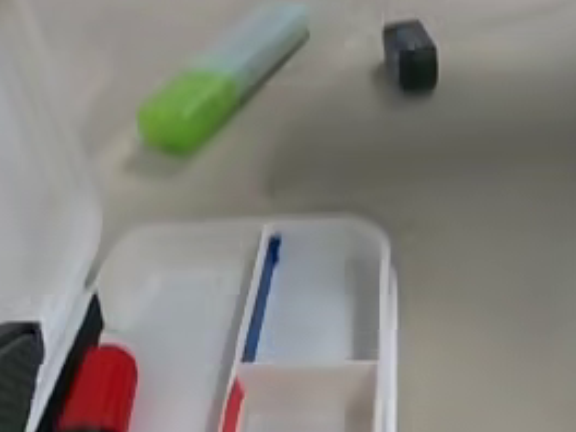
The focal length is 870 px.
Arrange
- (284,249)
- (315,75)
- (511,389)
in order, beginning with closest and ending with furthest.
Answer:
(511,389), (284,249), (315,75)

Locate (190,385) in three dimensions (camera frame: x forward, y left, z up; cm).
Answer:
(21.8, 2.5, -4.4)

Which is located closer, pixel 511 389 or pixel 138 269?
pixel 511 389

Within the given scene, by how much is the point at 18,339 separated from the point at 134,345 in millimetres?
139

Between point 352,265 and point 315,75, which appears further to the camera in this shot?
point 315,75

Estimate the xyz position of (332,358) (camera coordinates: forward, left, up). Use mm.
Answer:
(219, -11, -37)

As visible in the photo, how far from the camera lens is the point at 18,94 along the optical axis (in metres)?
0.218

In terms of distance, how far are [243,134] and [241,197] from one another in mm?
41

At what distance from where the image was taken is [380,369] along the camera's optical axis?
7.76 inches

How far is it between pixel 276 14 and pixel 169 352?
0.189 meters

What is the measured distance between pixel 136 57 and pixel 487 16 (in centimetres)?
15.2

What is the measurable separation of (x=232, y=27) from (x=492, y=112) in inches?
5.40

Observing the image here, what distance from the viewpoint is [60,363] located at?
0.211 m

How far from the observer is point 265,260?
0.241 metres

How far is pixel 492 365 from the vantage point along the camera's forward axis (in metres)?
0.215

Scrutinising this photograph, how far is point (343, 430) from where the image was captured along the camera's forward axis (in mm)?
196

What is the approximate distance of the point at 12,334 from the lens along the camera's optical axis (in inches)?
3.75

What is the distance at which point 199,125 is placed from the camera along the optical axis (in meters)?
0.312

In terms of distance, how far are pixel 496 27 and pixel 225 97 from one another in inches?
4.75

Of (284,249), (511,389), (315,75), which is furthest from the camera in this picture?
(315,75)

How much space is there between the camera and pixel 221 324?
0.771ft

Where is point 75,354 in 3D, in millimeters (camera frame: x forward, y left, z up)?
(217, 54, -36)

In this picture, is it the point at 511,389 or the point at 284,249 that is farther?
the point at 284,249
